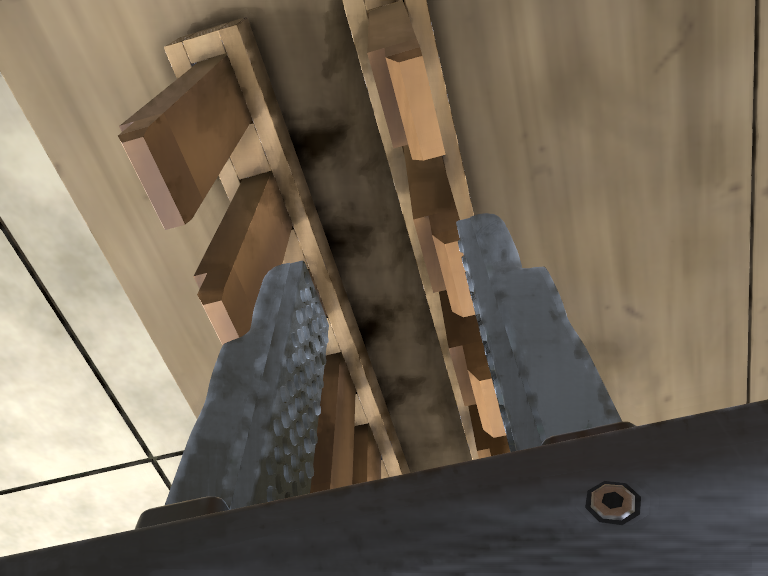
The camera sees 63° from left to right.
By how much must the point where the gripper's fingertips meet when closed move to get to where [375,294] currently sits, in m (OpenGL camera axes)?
(-0.006, -0.007, -0.190)

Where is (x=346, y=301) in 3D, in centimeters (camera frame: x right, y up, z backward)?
(-2.0, -0.7, -33.7)

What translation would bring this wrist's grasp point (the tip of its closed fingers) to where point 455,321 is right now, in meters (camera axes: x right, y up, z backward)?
(0.026, -0.016, -0.085)

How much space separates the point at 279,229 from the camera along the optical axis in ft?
0.898

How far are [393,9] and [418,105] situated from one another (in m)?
0.096

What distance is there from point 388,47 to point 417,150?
0.030 m

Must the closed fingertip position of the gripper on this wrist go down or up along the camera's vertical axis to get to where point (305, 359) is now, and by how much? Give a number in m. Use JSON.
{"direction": "down", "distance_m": 0.018}

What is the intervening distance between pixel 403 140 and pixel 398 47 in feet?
0.091

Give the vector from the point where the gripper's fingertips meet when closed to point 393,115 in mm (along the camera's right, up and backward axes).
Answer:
(1, 47, -29)

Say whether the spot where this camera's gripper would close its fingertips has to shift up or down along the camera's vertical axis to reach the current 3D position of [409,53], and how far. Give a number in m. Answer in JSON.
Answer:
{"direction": "up", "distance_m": 0.056}

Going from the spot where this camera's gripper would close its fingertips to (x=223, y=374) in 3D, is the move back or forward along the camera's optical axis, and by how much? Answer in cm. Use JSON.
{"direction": "back", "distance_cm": 3.7}

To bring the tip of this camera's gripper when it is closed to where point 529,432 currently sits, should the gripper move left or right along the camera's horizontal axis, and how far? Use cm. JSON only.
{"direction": "right", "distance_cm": 1.8}

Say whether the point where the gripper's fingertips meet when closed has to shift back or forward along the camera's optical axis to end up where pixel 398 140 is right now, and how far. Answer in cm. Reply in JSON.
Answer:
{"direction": "forward", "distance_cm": 3.3}

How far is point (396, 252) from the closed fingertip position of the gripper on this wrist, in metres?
0.178

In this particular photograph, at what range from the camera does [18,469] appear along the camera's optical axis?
147.9 cm

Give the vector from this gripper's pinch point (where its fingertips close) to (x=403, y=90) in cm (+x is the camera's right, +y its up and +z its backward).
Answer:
(0.4, 4.7, -0.7)

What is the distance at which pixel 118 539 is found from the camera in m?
0.069

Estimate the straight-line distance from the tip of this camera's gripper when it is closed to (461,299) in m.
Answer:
0.044

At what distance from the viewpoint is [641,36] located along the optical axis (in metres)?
0.278

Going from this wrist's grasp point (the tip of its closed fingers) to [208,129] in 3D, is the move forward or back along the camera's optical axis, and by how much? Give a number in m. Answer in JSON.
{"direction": "forward", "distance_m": 0.062}
